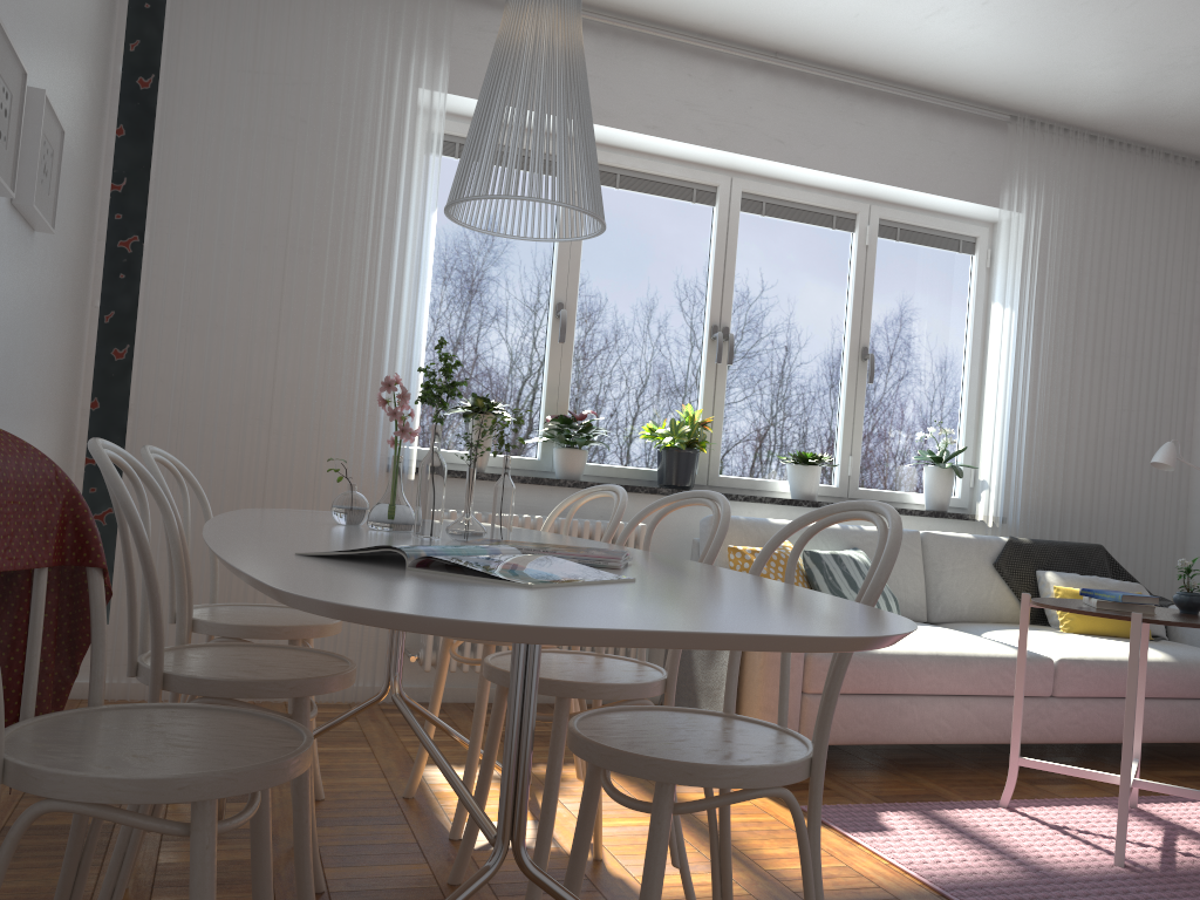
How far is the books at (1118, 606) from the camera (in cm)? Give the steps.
Endpoints: (1085, 605), (1155, 607)
Actual size ≈ 20.8 cm
Apparent size = √((1155 − 1085)² + (607 − 605)²) = 70 px
Focal length ≈ 1040 px
Distance = focal length × actual size / apparent size = 1040 × 20.8 / 70 = 309.0 cm
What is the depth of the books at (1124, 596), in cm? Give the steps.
Endpoints: (1080, 594), (1159, 599)
Actual size ≈ 23.9 cm
Apparent size = √((1159 − 1080)² + (599 − 594)²) = 79 px
Distance = focal length × actual size / apparent size = 1040 × 23.9 / 79 = 314.6 cm
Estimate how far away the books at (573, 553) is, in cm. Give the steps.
Endpoints: (471, 544), (630, 561)
Actual size ≈ 27.8 cm
Apparent size = √((630 − 471)² + (561 − 544)²) = 160 px
Distance = focal length × actual size / apparent size = 1040 × 27.8 / 160 = 180.7 cm
